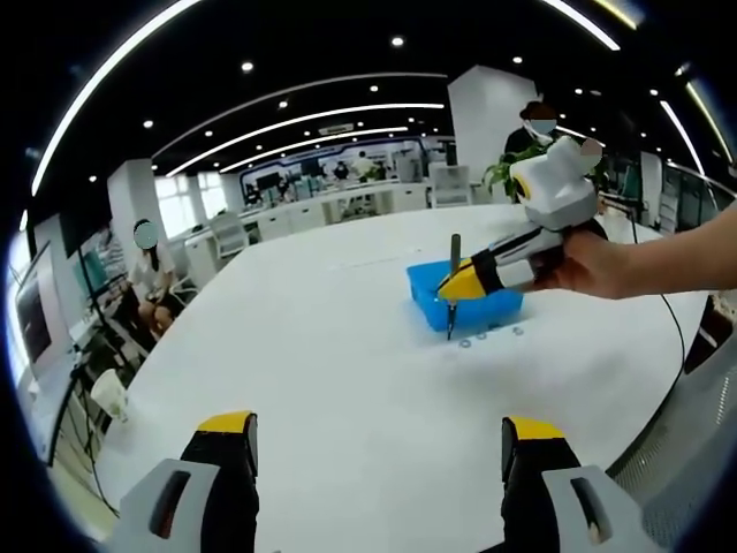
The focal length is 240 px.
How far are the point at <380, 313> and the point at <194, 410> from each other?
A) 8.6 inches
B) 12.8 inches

B

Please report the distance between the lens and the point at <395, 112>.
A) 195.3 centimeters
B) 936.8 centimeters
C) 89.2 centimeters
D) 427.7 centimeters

D

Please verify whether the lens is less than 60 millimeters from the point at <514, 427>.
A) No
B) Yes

A

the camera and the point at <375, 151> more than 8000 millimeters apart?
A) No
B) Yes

A

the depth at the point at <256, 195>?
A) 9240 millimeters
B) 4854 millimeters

B

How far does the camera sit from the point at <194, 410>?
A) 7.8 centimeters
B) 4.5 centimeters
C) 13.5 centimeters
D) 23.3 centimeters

D

